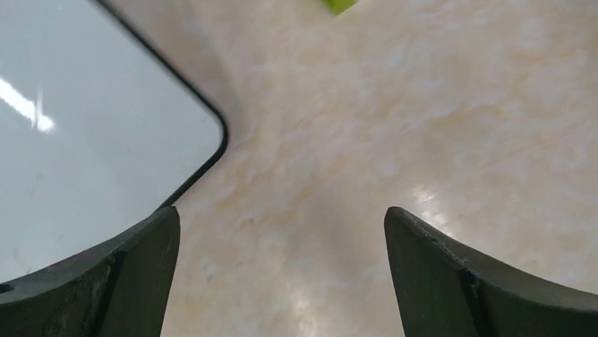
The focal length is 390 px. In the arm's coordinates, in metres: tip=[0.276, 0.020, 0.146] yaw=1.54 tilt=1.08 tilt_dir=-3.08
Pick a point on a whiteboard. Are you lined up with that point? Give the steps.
Whiteboard: pixel (65, 133)
Going straight down, the gripper lands at: (319, 227)
Error right in the image ~ -0.140 m
Error up in the image ~ 0.052 m
Image right, in the arm's axes = (cos(yaw), sin(yaw)) = (cos(1.54), sin(1.54)) = (0.031, 1.000)
Image up, in the arm's axes = (-sin(yaw), cos(yaw)) = (-1.000, 0.031)
Move = error right * image right + error up * image up = -0.140 * (0.031, 1.000) + 0.052 * (-1.000, 0.031) = (-0.056, -0.138) m
New position = tip + move = (0.276, 0.020) + (-0.056, -0.138) = (0.220, -0.118) m
Distance to move = sqrt((-0.056)**2 + (-0.138)**2) = 0.149 m
Lined up (within 0.02 m)? 0.149 >= 0.02, so no
